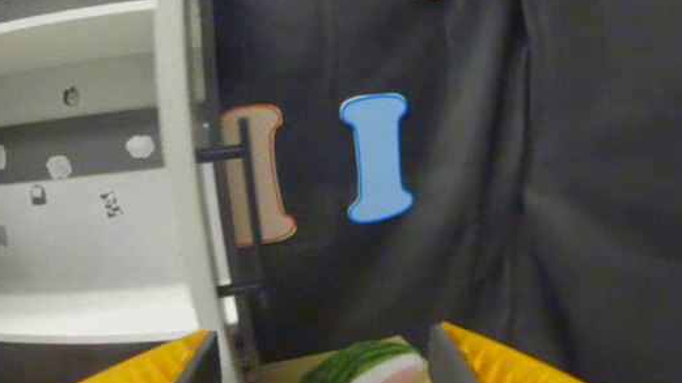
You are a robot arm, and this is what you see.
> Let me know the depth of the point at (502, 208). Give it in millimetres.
About 1045 millimetres.
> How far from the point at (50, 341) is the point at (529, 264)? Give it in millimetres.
About 1124 millimetres.
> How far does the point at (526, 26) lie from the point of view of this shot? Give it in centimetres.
About 94.8 centimetres.
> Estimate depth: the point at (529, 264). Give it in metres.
About 1.083 metres.
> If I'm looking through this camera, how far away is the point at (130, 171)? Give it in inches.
About 27.5 inches.
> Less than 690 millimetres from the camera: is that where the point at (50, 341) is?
Yes.
